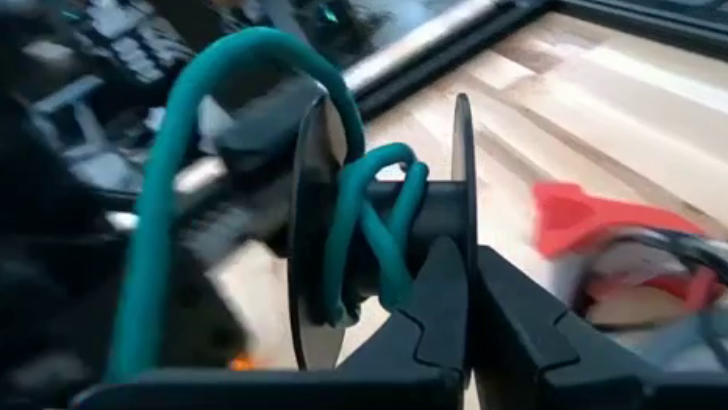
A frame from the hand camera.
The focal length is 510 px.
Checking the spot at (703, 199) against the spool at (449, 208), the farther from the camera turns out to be the spot at (703, 199).
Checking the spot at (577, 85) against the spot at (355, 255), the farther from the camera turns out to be the spot at (577, 85).
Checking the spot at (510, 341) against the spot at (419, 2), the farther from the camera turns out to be the spot at (419, 2).
